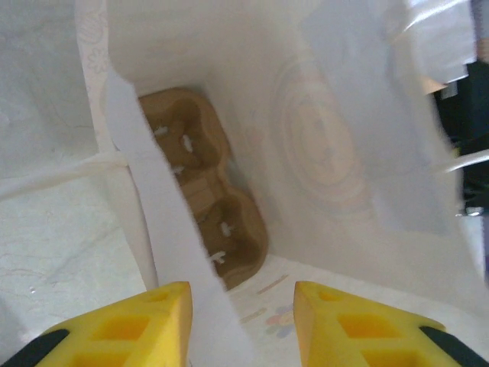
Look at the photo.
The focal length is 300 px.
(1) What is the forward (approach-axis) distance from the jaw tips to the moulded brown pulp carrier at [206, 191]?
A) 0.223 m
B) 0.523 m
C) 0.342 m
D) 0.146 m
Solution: A
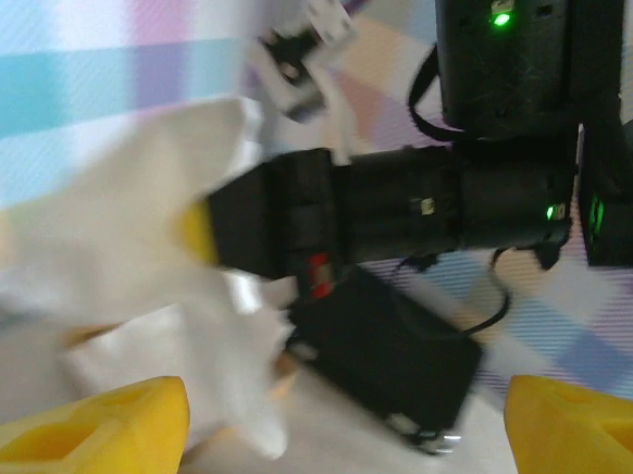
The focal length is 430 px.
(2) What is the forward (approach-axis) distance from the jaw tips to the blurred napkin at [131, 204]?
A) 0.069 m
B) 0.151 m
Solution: B
